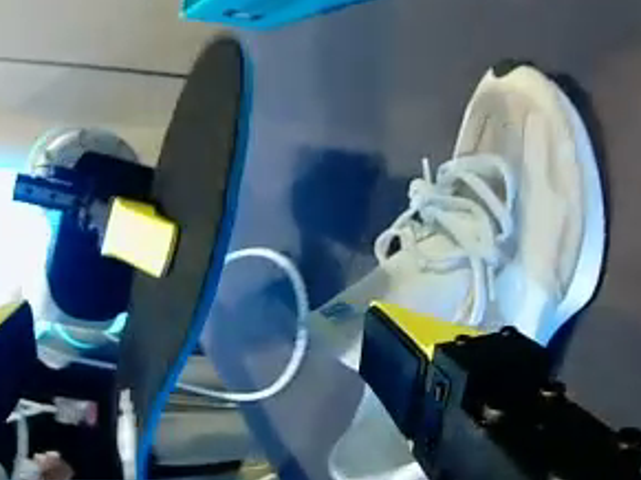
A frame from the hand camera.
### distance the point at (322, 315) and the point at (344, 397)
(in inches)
11.7

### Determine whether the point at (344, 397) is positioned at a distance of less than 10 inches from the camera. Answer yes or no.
No.

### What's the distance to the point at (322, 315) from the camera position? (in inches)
9.4

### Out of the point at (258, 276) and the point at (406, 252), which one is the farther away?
point at (258, 276)

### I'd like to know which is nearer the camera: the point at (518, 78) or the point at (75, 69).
point at (518, 78)

